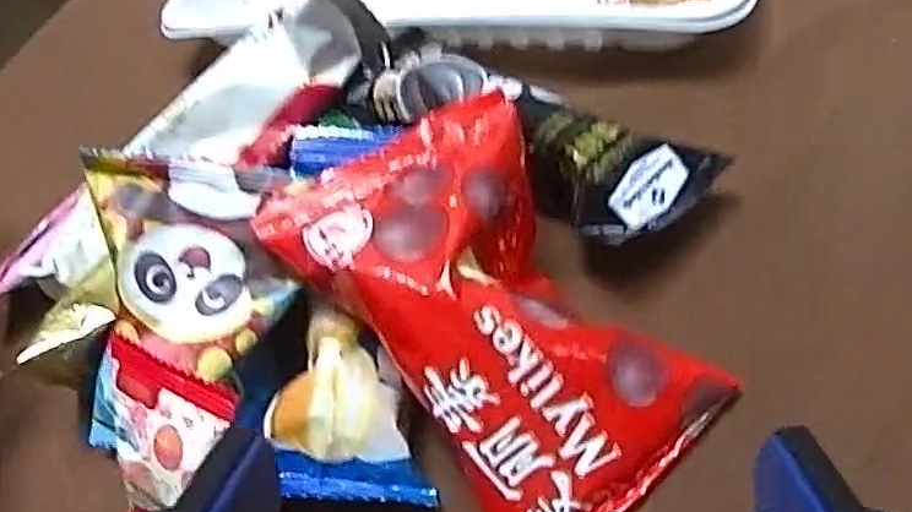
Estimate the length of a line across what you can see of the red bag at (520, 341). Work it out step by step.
Real size ≈ 11.6 cm
Opposite edges: (378, 152), (639, 499)
Size in pixels = √((639 - 378)² + (499 - 152)²) = 434 px
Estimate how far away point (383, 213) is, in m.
0.187
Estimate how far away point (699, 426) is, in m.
0.195
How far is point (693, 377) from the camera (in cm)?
19.2
